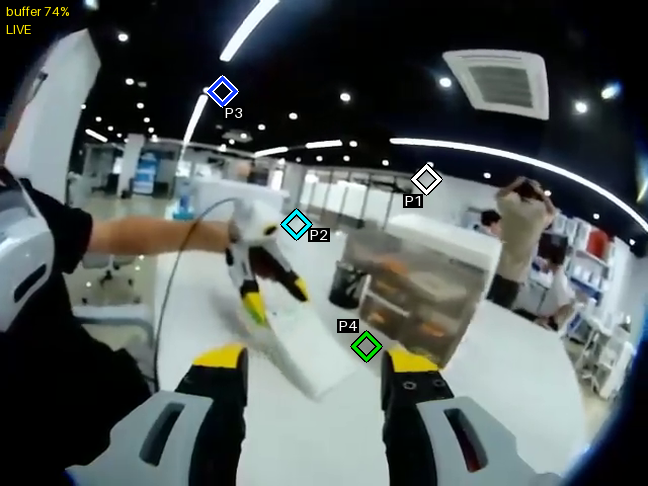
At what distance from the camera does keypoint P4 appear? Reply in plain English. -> The z-distance from the camera to keypoint P4 is 0.36 m.
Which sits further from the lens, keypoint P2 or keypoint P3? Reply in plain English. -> Ranking keypoint P3 and keypoint P2 by depth, the farther comes out as keypoint P3.
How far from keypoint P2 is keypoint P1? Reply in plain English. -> A straight line from keypoint P1 to keypoint P2 would be 4.33 m long.
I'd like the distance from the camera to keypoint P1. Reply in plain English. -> From where the picture was taken, keypoint P1 is about 4.55 m away.
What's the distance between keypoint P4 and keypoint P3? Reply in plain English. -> The direct distance between keypoint P4 and keypoint P3 works out to 4.39 m.
